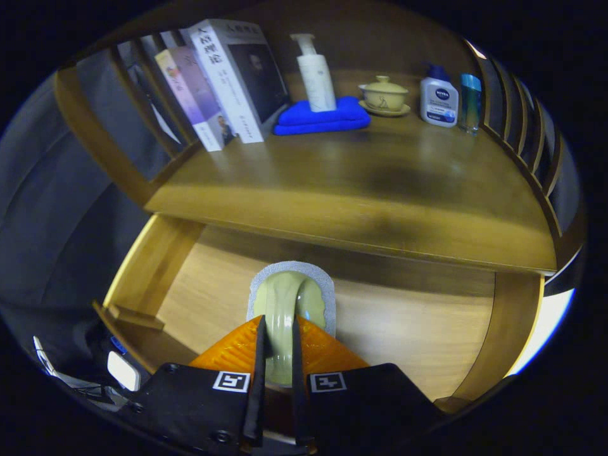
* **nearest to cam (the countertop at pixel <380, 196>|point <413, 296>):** the countertop at pixel <380, 196>
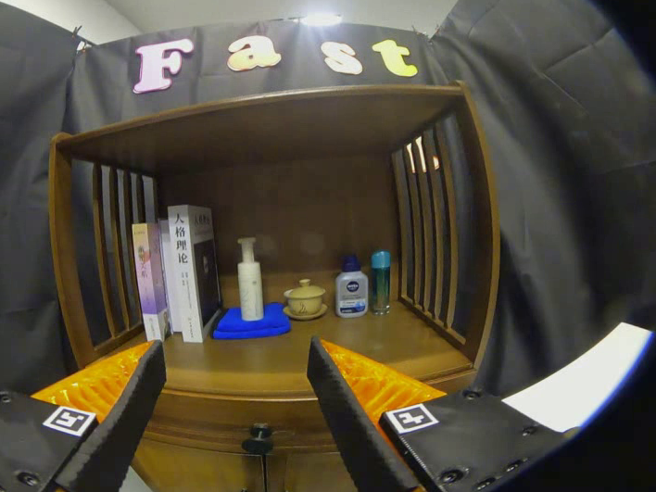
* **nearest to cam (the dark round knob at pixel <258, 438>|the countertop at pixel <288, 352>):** the dark round knob
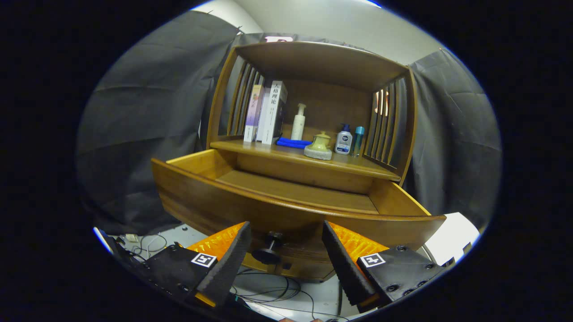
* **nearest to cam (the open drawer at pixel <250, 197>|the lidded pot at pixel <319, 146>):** the open drawer
